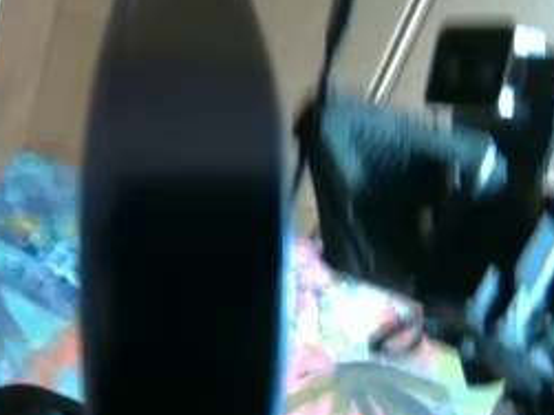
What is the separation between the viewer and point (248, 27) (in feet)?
0.20

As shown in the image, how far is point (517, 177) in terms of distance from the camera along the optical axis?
30.7cm

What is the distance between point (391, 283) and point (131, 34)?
243 millimetres

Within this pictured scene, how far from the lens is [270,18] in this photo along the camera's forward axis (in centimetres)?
92.4

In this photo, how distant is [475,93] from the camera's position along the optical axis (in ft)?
1.08

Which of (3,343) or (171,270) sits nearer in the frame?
(171,270)

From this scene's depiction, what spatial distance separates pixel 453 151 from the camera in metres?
0.29

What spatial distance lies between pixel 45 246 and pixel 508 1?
0.73 metres

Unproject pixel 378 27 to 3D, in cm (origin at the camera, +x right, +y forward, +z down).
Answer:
(12.9, 94.6, -23.4)

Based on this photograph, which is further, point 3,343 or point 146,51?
point 3,343

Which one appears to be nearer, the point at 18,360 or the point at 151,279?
the point at 151,279

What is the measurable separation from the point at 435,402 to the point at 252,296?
131.1 centimetres

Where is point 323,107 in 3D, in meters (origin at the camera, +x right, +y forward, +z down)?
(0.016, 0.266, -0.037)

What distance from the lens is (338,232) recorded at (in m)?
0.29

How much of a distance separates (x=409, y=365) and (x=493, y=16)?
1.939 ft

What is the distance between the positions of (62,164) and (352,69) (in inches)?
16.71

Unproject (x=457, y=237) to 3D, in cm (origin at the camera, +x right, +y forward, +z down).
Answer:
(6.9, 29.1, 1.1)

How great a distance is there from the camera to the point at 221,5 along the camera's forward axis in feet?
0.21

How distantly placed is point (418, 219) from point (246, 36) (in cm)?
23.4

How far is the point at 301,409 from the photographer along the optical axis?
126.9 centimetres

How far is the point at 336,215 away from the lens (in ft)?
0.93
